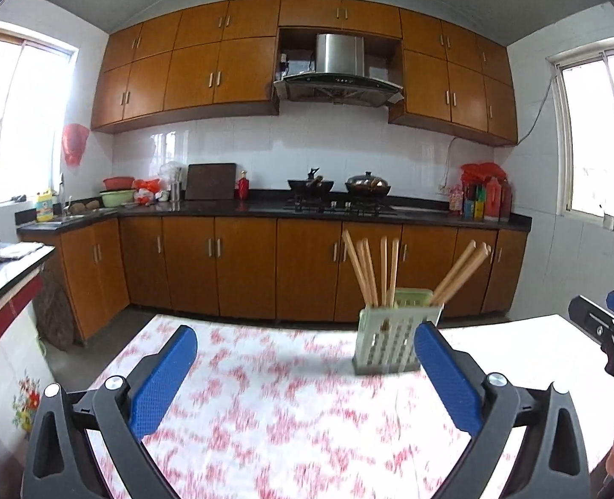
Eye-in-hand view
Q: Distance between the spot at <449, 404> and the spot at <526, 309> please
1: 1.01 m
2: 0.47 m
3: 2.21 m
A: 3: 2.21 m
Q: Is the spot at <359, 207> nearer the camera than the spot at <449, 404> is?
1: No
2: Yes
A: 1: No
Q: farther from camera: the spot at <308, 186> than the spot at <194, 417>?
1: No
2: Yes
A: 2: Yes
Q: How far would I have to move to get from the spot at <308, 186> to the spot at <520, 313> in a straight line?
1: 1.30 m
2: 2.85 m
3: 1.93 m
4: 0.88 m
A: 3: 1.93 m
